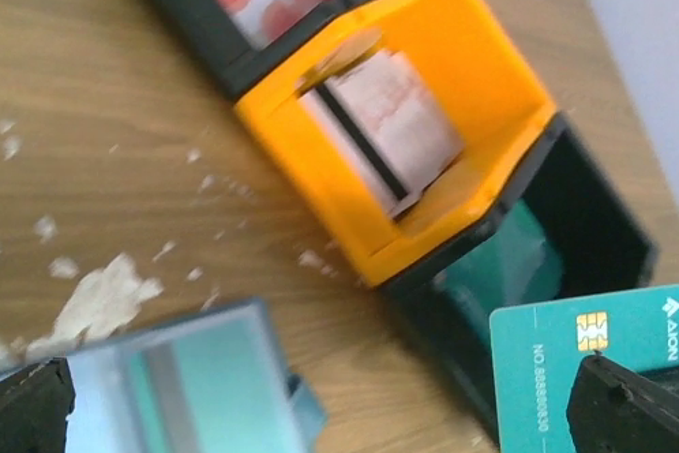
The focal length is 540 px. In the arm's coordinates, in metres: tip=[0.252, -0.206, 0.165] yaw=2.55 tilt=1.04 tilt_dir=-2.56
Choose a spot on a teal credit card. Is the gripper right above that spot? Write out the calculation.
Teal credit card: at (638, 326)
Spot straight below the gripper: (109, 439)
Error right in the picture: about 0.099 m
Error up in the picture: about 0.023 m
Picture right, in the arm's axes = (cos(yaw), sin(yaw)) = (cos(2.55), sin(2.55)) = (-0.830, 0.558)
Picture up, in the arm's axes = (-sin(yaw), cos(yaw)) = (-0.558, -0.830)
Move = error right * picture right + error up * picture up = 0.099 * (-0.830, 0.558) + 0.023 * (-0.558, -0.830) = (-0.095, 0.036) m
Target = tip + move = (0.252, -0.206) + (-0.095, 0.036) = (0.157, -0.170) m
Length of the move = sqrt((-0.095)^2 + 0.036^2) = 0.102 m
Lined up (within 0.02 m)? 0.102 >= 0.02, so no
